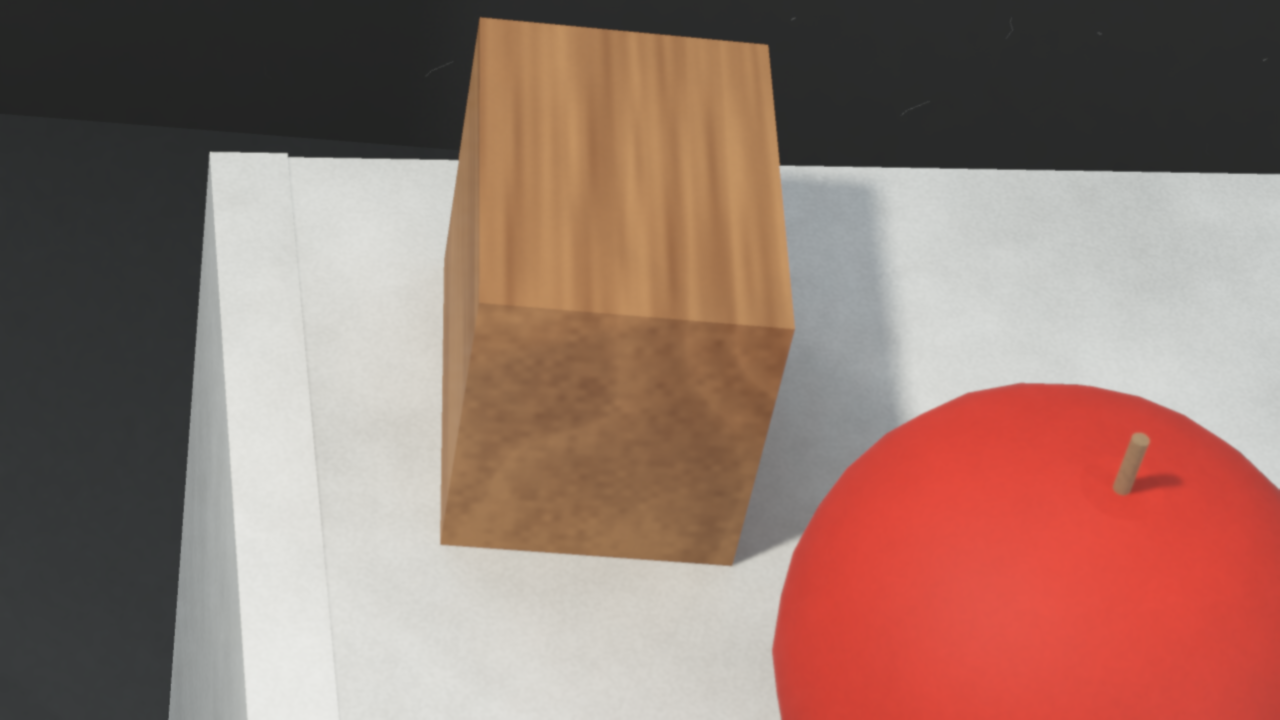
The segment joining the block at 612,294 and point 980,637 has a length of 3.4 inches.
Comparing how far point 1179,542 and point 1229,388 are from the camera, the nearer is point 1179,542.
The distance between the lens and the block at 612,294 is 18.9 inches.
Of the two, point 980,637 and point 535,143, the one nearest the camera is point 980,637.
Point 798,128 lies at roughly 36.0 inches from the camera.
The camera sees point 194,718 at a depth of 23.8 inches.
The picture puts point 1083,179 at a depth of 23.7 inches.
